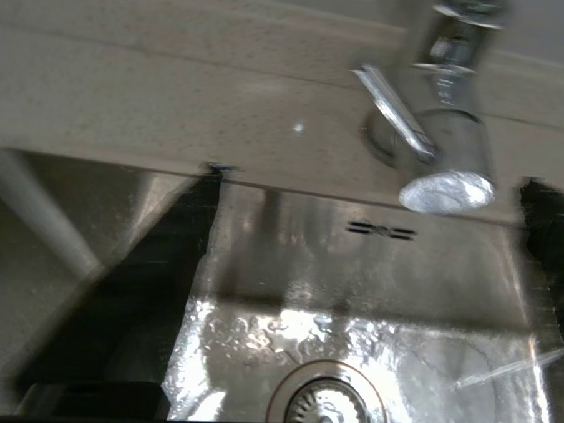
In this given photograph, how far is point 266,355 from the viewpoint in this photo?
0.426m

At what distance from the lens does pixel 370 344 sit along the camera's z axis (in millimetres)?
432

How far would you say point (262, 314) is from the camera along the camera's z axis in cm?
44.6

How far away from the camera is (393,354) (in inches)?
16.88

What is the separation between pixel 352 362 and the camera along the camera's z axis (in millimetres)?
428
